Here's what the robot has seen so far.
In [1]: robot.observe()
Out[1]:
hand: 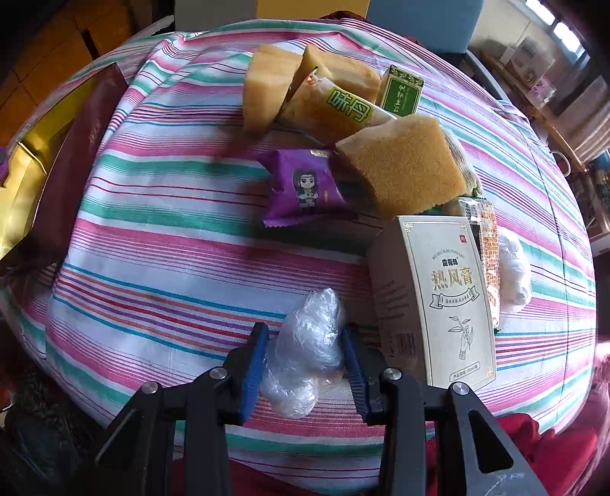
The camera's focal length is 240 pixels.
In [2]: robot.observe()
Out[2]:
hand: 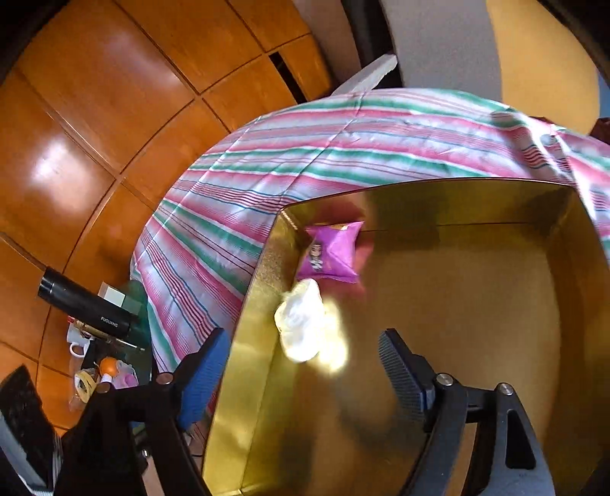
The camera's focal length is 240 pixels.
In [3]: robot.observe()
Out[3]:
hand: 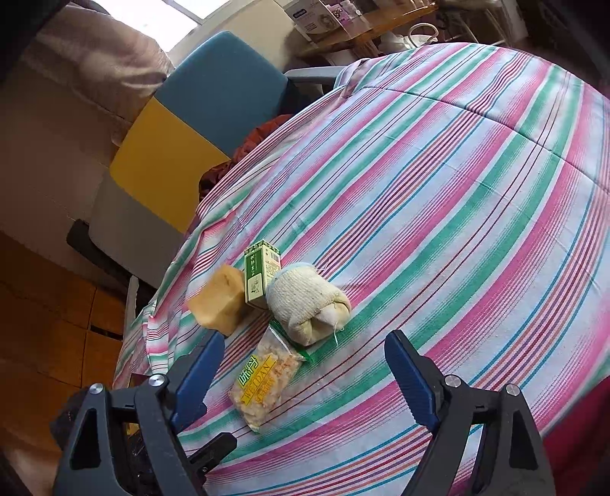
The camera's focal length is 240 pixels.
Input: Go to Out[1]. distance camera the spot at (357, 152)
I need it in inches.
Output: Approximately 4.5 inches
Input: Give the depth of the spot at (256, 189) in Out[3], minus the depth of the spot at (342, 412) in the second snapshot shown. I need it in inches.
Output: 9.1 inches
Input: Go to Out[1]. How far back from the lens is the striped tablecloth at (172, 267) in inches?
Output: Approximately 5.7 inches
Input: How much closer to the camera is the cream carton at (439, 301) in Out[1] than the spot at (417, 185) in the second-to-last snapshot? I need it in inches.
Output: 2.0 inches
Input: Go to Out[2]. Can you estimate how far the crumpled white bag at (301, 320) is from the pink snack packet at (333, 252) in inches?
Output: Approximately 2.4 inches
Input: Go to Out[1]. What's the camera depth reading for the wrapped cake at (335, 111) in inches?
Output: Approximately 5.5 inches
